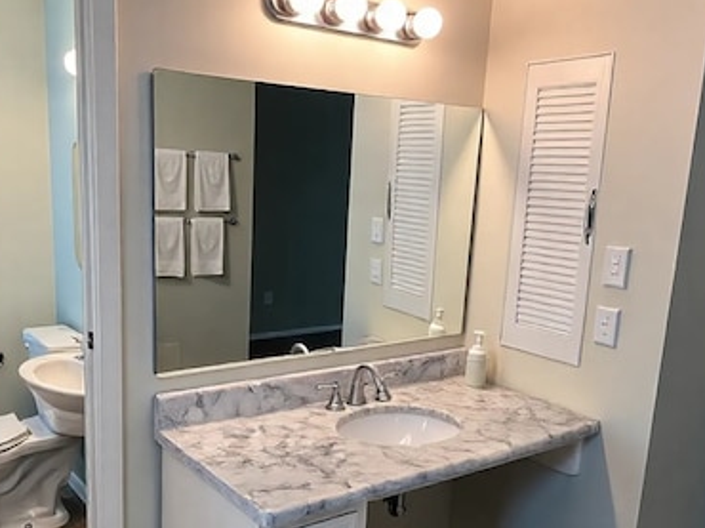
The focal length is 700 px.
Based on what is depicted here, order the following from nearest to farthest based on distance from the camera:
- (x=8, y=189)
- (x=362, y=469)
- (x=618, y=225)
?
1. (x=362, y=469)
2. (x=618, y=225)
3. (x=8, y=189)

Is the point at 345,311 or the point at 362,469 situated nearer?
the point at 362,469

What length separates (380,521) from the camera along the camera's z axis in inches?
99.9

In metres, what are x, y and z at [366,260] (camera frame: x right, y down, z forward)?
(0.05, -0.01, 2.47)

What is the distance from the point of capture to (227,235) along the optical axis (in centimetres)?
213

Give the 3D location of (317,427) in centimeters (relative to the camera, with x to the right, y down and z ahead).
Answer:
(-10, 48, 202)

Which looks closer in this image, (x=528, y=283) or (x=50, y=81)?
(x=528, y=283)

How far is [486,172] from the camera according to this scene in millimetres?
2585

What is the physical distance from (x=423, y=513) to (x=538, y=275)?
3.37ft

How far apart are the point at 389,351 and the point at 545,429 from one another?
0.60 m

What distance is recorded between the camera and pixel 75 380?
291 cm

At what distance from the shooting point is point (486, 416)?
2.22m

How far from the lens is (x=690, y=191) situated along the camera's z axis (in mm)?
2041

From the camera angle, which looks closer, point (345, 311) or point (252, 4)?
point (252, 4)

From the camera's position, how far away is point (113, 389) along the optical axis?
1.82m

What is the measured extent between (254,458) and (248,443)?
4.1 inches

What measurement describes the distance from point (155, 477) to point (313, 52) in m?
1.33

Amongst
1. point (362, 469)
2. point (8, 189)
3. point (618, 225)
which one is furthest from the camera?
point (8, 189)

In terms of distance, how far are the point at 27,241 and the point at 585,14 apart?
2.65 metres

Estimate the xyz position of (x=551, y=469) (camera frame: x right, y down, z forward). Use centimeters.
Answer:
(67, 70, 236)

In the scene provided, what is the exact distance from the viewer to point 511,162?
2.49m

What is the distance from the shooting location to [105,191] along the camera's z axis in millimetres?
1759

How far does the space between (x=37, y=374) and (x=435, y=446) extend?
5.91ft
